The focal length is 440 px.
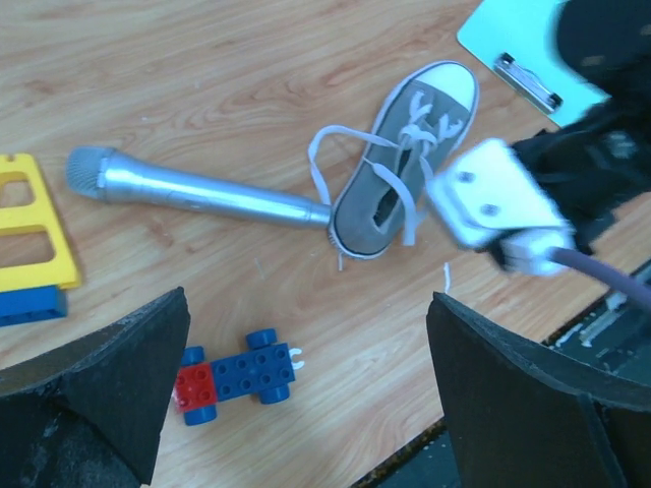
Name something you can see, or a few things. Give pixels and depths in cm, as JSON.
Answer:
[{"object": "block toy car", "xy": [233, 374], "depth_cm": 34.4}, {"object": "silver microphone", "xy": [197, 194], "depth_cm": 38.6}]

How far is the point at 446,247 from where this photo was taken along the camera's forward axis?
474 mm

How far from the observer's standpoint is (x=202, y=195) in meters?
0.387

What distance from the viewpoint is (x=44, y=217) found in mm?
358

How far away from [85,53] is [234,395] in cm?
36.0

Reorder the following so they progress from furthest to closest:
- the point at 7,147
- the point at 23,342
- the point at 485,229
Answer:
the point at 7,147
the point at 23,342
the point at 485,229

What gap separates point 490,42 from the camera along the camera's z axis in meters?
0.560

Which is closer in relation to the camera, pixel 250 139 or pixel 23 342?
pixel 23 342

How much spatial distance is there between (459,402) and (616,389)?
4.9cm

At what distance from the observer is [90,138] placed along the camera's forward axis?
0.407m

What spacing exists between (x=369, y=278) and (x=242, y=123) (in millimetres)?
204

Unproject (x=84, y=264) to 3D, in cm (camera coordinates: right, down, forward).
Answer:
(-21.3, 1.8, 37.9)

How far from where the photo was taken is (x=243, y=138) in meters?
0.446

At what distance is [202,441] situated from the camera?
1.213 ft

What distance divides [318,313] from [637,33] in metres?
0.318

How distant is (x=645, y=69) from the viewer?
0.179 m

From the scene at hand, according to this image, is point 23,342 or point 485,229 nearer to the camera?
point 485,229

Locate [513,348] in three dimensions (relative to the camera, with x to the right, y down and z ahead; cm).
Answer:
(4.2, 2.3, 9.8)
